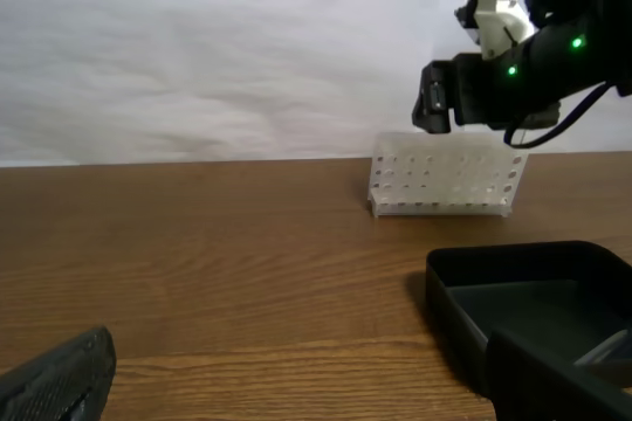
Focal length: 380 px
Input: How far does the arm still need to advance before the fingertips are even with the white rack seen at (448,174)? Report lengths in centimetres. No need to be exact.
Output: Only counting the approach direction, the white rack seen at (448,174) is forward of the fingertip plane by 37 cm.
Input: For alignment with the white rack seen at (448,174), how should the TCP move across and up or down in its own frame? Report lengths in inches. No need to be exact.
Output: Aligning the claw with the white rack seen at (448,174) in the gripper's own frame takes 7 in to the right and 4 in down.
